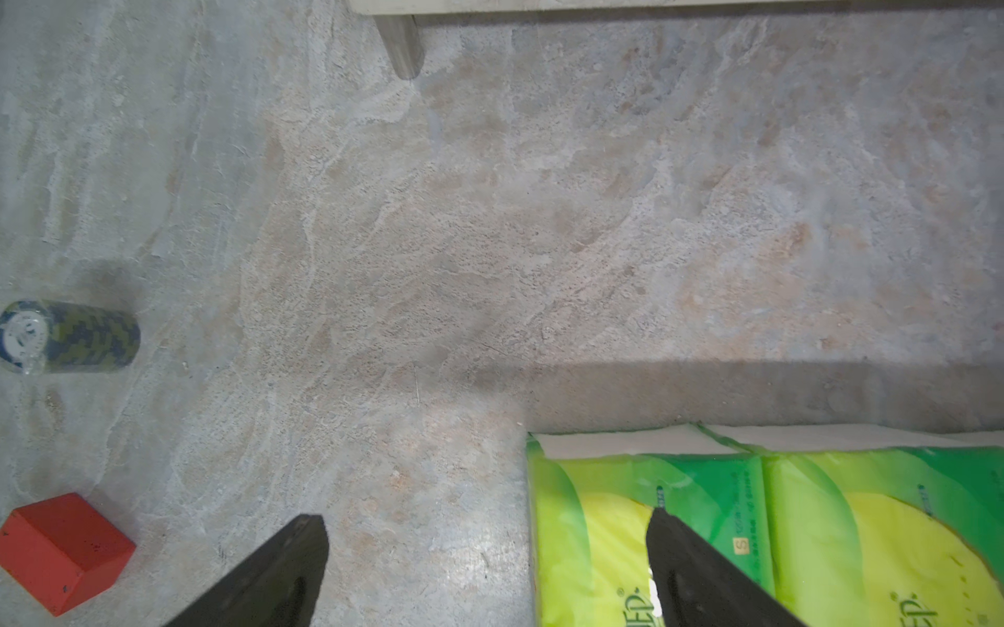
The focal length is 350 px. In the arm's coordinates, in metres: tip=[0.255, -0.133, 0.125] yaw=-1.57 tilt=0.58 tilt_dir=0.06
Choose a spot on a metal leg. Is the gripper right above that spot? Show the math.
Metal leg: pixel (399, 29)
Spot straight below the gripper: (498, 437)
Offset right in the picture ~ -0.055 m
Offset up in the picture ~ 0.218 m
Picture right, in the arm's axes = (cos(yaw), sin(yaw)) = (cos(-1.57), sin(-1.57)) = (0.001, -1.000)
Picture up, in the arm's axes = (-sin(yaw), cos(yaw)) = (1.000, 0.001)
Move = offset right * picture right + offset up * picture up = -0.055 * (0.001, -1.000) + 0.218 * (1.000, 0.001) = (0.218, 0.055) m
Target = tip + move = (0.255, -0.133) + (0.218, 0.055) = (0.473, -0.078) m
Length of the move = sqrt(0.218**2 + 0.055**2) = 0.225 m
Lined up (within 0.02 m)? 0.225 >= 0.02, so no
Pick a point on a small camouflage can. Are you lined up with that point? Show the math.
Small camouflage can: pixel (95, 332)
Spot straight below the gripper: (498, 437)
Offset right in the picture ~ -0.238 m
Offset up in the picture ~ 0.059 m
Picture right, in the arm's axes = (cos(yaw), sin(yaw)) = (cos(-1.57), sin(-1.57)) = (0.001, -1.000)
Picture up, in the arm's axes = (-sin(yaw), cos(yaw)) = (1.000, 0.001)
Move = offset right * picture right + offset up * picture up = -0.238 * (0.001, -1.000) + 0.059 * (1.000, 0.001) = (0.059, 0.238) m
Target = tip + move = (0.255, -0.133) + (0.059, 0.238) = (0.314, 0.105) m
Length of the move = sqrt(0.059**2 + 0.238**2) = 0.245 m
Lined up (within 0.02 m)? 0.245 >= 0.02, so no
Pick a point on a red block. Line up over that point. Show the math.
Red block: pixel (81, 558)
Spot straight below the gripper: (498, 437)
Offset right in the picture ~ -0.237 m
Offset up in the picture ~ -0.061 m
Picture right, in the arm's axes = (cos(yaw), sin(yaw)) = (cos(-1.57), sin(-1.57)) = (0.001, -1.000)
Picture up, in the arm's axes = (-sin(yaw), cos(yaw)) = (1.000, 0.001)
Move = offset right * picture right + offset up * picture up = -0.237 * (0.001, -1.000) + (-0.061) * (1.000, 0.001) = (-0.061, 0.237) m
Target = tip + move = (0.255, -0.133) + (-0.061, 0.237) = (0.194, 0.104) m
Length of the move = sqrt((-0.061)**2 + 0.237**2) = 0.245 m
Lined up before the move (within 0.02 m)? 0.245 >= 0.02, so no
